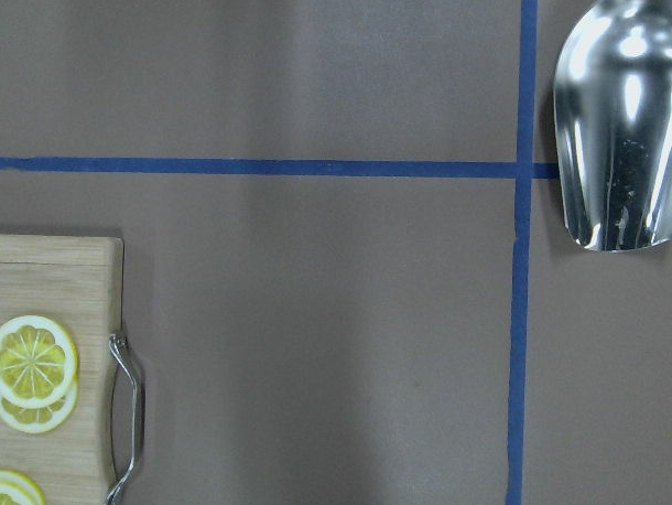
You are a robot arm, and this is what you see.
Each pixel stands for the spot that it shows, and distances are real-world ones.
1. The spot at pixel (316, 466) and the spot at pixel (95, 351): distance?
16.1 cm
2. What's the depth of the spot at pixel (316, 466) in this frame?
33.2 cm
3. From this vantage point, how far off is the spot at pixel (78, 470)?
32.9 cm
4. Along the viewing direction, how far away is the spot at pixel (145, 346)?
34.2 cm
